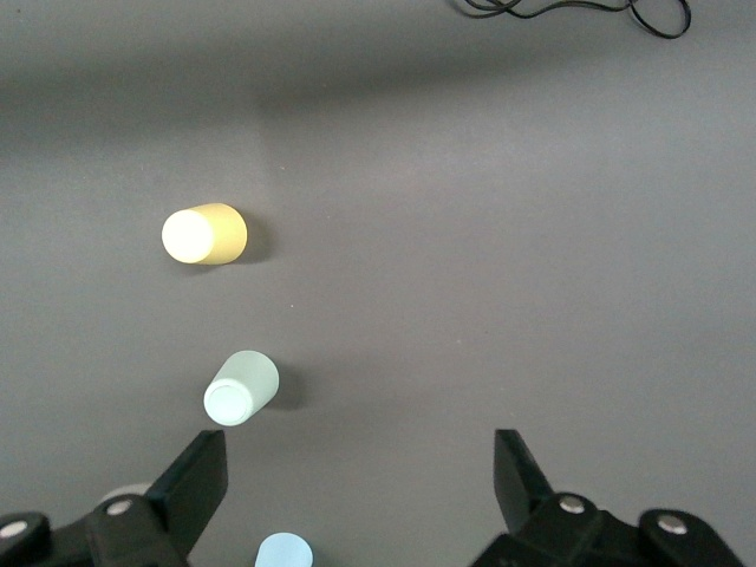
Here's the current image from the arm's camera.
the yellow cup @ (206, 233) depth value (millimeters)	482
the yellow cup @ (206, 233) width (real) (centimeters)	6.8
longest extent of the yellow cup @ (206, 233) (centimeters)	9.9
